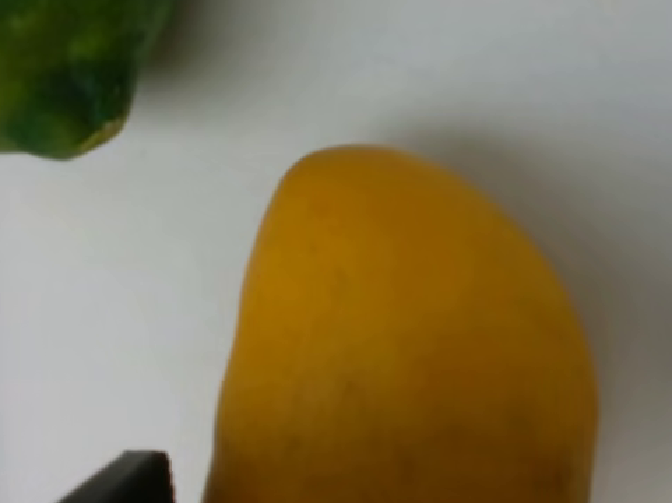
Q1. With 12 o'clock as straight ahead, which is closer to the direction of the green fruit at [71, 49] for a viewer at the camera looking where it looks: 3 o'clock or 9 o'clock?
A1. 9 o'clock.

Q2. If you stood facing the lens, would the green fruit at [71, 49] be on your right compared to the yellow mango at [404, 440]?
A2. Yes.

